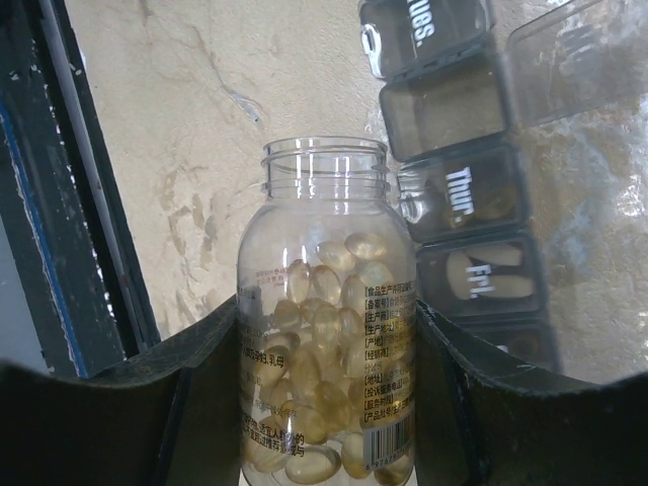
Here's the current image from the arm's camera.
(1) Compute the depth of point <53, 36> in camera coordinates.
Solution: 260 mm
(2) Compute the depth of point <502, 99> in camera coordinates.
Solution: 137 mm
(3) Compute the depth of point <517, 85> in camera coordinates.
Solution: 134 mm
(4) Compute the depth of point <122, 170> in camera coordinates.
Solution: 248 mm
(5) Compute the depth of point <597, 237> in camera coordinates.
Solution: 131 mm
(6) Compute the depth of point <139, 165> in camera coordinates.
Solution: 239 mm
